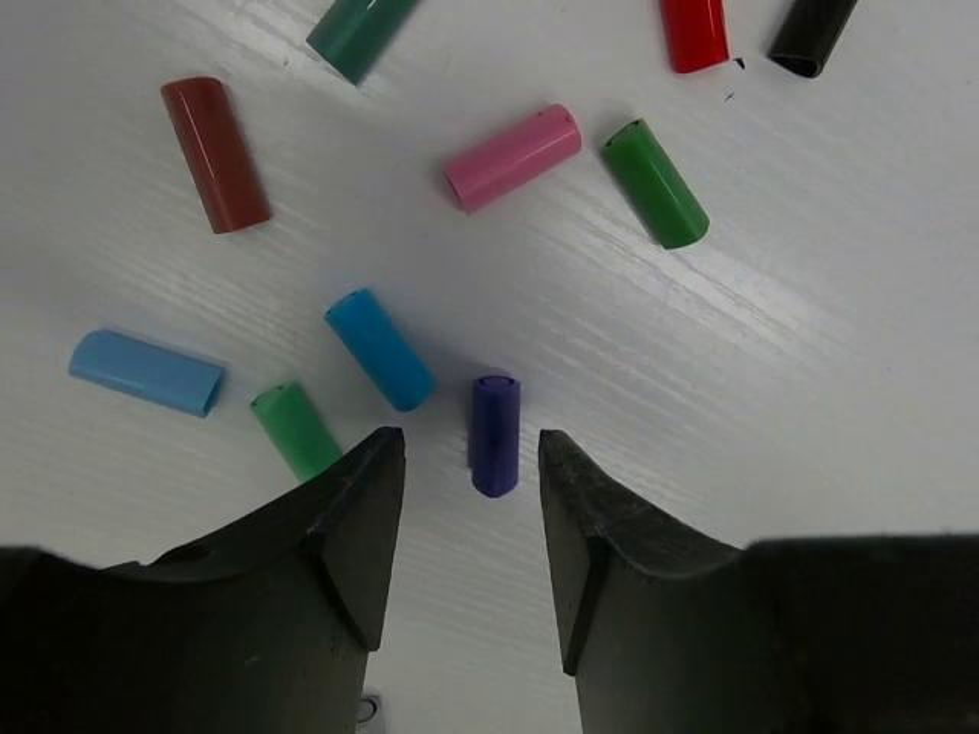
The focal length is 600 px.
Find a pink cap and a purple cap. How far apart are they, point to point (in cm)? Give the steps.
Pink cap: pixel (511, 155), depth ≈ 13.2 cm
Purple cap: pixel (496, 435), depth ≈ 15.4 cm
Gap across the image ≈ 6.4 cm
Depth gap = 15.4 − 13.2 = 2.2 cm
Distance = √(gap across the image² + depth gap²) = √(6.4² + 2.2²) = 6.8 cm
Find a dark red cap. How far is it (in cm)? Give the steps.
Position in the image: (216, 152)
Edge pixels: (188, 163), (245, 141)
Size in the image = √((245 − 188)² + (163 − 141)²) = 61 px
Real size ≈ 1.3 cm
Depth = focal length × real size ÷ size in the image = 600 × 1.3 ÷ 61 = 12.8 cm
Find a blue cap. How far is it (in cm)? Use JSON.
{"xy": [378, 349], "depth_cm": 14.5}
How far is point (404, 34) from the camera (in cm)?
12.7
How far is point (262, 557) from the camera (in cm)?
7.2
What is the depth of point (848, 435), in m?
0.180
